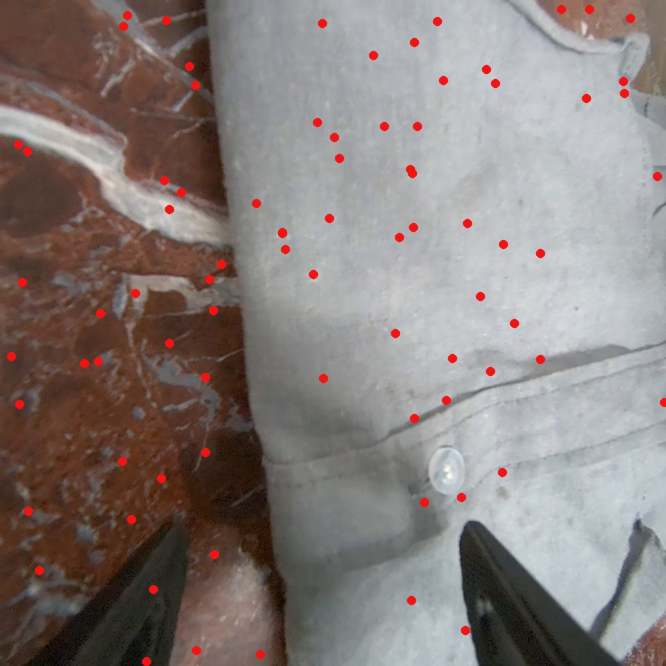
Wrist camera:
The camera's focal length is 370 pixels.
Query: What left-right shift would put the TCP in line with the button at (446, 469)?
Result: 1.4 inches right
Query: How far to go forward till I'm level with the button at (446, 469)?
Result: 0.6 inches
